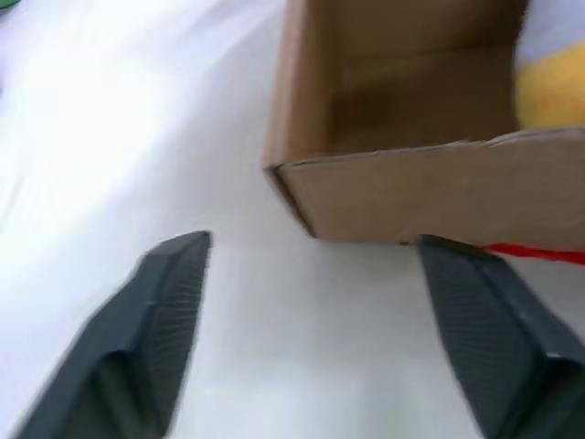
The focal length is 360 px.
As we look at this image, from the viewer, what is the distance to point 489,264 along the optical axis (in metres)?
0.07

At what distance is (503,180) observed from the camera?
8.6 centimetres

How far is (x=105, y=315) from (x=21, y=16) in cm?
37.1

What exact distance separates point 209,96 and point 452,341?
0.551ft

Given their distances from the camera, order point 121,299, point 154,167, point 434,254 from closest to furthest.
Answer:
point 121,299 < point 434,254 < point 154,167

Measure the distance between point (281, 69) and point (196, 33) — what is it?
0.436ft

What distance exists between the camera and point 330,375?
0.389ft

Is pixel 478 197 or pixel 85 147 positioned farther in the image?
pixel 85 147

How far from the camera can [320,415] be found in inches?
4.53

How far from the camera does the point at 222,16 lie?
0.21 meters

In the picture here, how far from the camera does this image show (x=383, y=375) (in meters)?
0.11

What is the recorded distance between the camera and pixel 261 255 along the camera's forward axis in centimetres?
14.1

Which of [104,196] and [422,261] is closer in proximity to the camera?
[422,261]

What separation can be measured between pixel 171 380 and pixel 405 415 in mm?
72

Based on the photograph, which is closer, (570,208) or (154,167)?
(570,208)

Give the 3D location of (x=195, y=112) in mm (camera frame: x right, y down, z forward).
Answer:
(-52, -58, 193)

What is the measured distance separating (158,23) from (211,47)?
59 mm

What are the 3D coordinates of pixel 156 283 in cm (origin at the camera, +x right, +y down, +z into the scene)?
(-2.6, 1.2, 6.8)

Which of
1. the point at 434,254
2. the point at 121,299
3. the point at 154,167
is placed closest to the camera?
the point at 121,299

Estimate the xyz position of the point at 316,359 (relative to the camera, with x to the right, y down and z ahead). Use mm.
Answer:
(9, 47, 122)

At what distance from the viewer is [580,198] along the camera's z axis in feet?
0.28

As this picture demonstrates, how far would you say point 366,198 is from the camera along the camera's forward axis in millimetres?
106

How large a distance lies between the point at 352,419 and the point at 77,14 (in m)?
0.34
